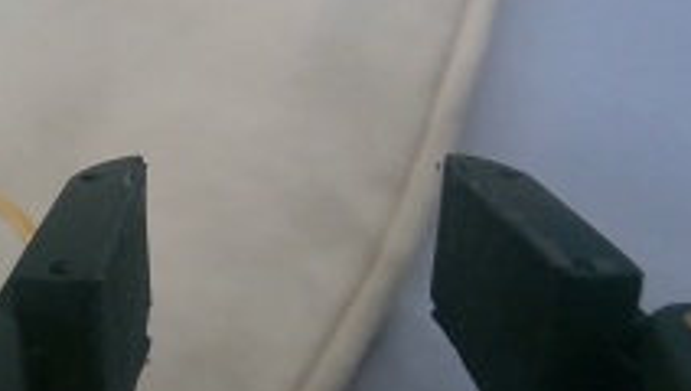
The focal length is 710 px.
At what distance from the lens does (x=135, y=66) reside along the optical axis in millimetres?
141

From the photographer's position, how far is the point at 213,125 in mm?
131

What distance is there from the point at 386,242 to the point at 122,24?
0.255 ft

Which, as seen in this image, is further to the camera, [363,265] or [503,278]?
[363,265]

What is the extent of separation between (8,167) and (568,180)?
0.11 metres

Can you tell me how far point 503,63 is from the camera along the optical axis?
0.16 meters

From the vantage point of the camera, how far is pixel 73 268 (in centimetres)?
7.0

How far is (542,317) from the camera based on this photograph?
7.6cm

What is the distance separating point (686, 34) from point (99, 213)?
0.14 meters

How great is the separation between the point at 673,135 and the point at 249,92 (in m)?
0.08

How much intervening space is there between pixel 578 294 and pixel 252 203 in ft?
0.19

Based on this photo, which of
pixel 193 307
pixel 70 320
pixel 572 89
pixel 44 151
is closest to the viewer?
pixel 70 320

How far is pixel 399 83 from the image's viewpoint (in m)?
0.14

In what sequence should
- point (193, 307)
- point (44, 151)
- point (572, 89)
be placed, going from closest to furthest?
1. point (193, 307)
2. point (44, 151)
3. point (572, 89)

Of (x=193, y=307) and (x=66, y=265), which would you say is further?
(x=193, y=307)

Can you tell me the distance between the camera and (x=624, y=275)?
0.244 ft

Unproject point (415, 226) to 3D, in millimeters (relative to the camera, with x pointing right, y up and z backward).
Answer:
(11, -5, -117)

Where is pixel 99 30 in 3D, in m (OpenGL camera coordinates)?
(-0.052, 0.035, -0.147)

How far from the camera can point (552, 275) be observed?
7.5cm

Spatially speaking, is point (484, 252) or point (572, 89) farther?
point (572, 89)

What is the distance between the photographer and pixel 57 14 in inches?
5.87

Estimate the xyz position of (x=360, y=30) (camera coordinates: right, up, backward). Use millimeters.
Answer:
(2, 33, -147)

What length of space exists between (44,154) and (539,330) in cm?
9.6
